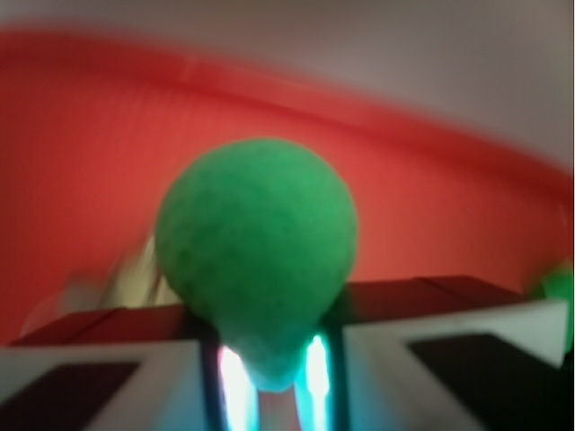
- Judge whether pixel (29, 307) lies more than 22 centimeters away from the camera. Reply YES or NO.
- NO
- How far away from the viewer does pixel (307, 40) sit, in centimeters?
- Looks like 14.4 centimeters.
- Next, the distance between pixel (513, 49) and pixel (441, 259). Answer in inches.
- roughly 5.0 inches
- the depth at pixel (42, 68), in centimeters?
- Around 12.0 centimeters.
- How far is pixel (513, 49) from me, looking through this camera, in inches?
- Estimated at 5.9 inches.
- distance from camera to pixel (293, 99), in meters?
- 0.141 meters or so.
